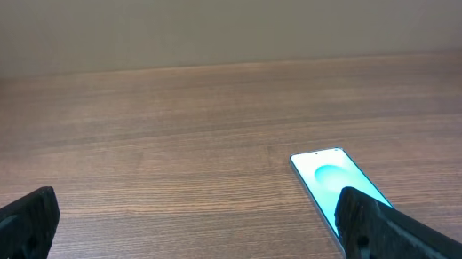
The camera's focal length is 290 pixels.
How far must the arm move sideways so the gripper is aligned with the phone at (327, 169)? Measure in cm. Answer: 14.5 cm to the right.
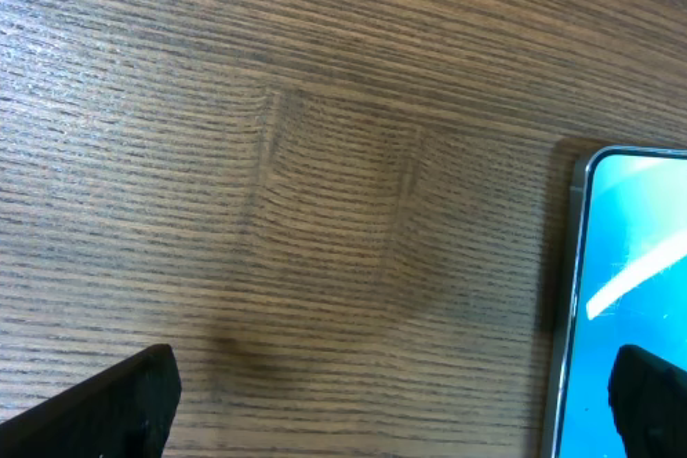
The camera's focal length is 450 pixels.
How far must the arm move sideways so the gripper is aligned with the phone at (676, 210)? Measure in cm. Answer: 8.3 cm to the right.
